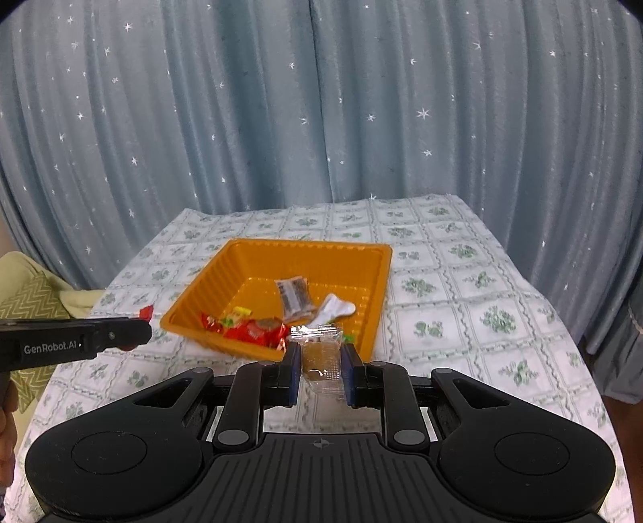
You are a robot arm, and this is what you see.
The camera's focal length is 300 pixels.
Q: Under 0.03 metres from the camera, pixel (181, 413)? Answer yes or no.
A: No
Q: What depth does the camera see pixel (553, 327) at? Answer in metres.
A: Pixel (553, 327) appears at a camera distance of 0.325 metres.
